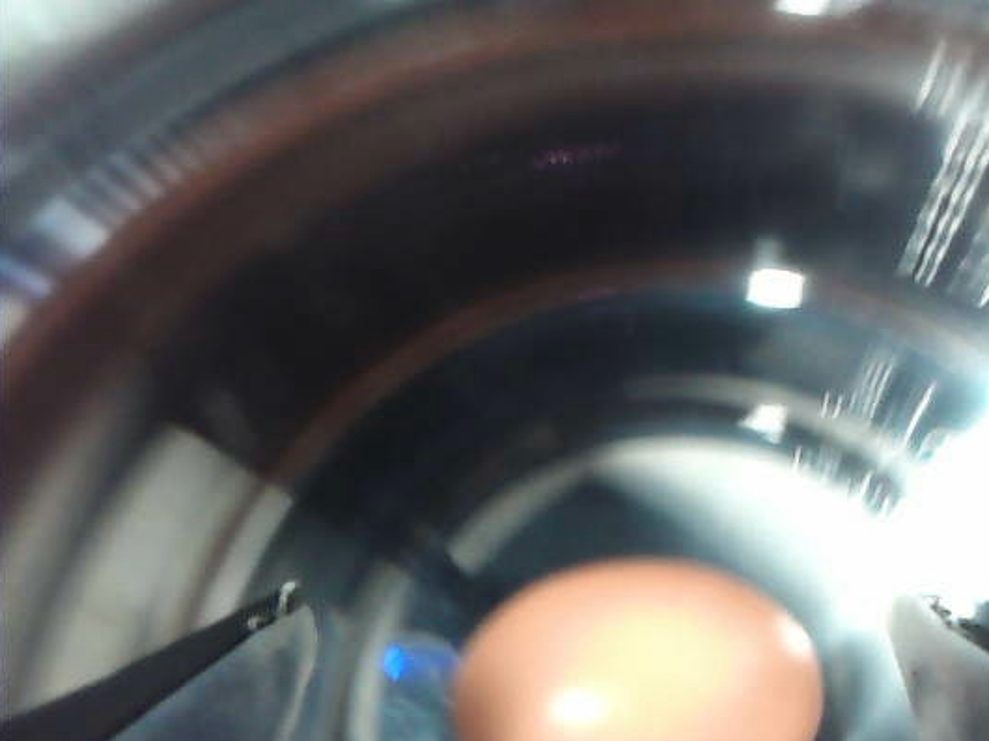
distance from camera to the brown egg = 11 centimetres.
